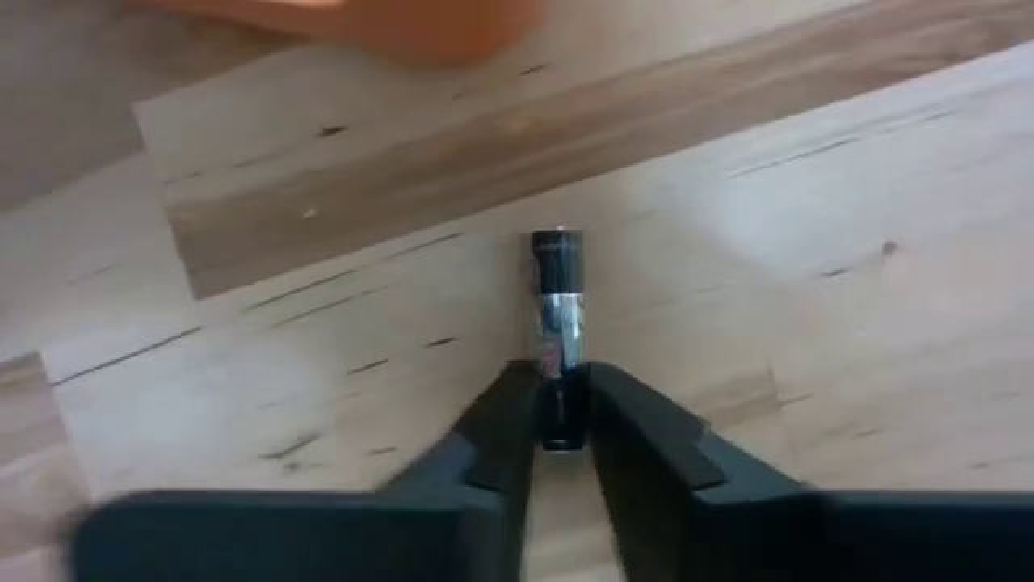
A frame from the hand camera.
What distance separates the black-and-silver battery from the camera? Round it. Write numbers in words. -> nine centimetres
Give me a length estimate for the black-and-silver battery. Round it. Write numbers in words. -> four centimetres
